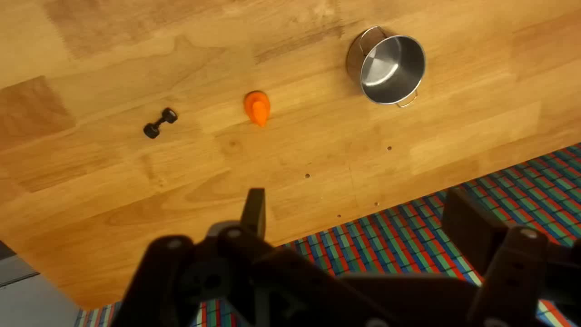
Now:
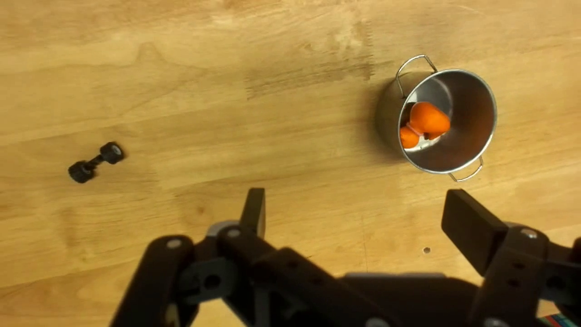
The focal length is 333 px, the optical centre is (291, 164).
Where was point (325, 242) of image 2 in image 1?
[320, 152]
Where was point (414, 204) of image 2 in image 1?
[379, 119]
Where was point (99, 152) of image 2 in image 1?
[161, 116]
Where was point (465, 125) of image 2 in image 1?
[406, 66]
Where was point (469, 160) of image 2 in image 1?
[409, 93]
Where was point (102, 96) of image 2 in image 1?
[154, 77]
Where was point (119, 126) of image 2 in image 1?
[170, 96]
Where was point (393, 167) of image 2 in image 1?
[362, 96]
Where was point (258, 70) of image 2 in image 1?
[260, 43]
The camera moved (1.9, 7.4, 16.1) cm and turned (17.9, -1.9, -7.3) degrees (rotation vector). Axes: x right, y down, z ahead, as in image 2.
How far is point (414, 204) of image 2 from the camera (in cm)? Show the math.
In image 1: (379, 119)
Lens distortion: small
Corrected for the turn = (379, 119) rotated by (-17.9, 1.9, 7.3) degrees = (391, 236)
Disparity in y = 236 - 204 = 32 px
Pixels from centre = 236 - 164 = 72 px
Depth = (focal length × move down - pixels from centre × move ahead) / disparity = (333 × 7.4 - 72 × 16.1) / 32 = (2464.2 - 1159.2) / 32 = 1305 / 32 = 40.8 cm
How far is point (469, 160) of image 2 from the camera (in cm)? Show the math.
In image 1: (409, 93)
Lens distortion: small
Corrected for the turn = (409, 93) rotated by (-17.9, 1.9, 7.3) degrees = (422, 214)
Disparity in y = 214 - 160 = 54 px
Pixels from centre = 214 - 164 = 50 px
Depth = (focal length × move down - pixels from centre × move ahead) / disparity = (333 × 7.4 - 50 × 16.1) / 54 = (2464.2 - 805) / 54 = 1659.2 / 54 = 30.7 cm
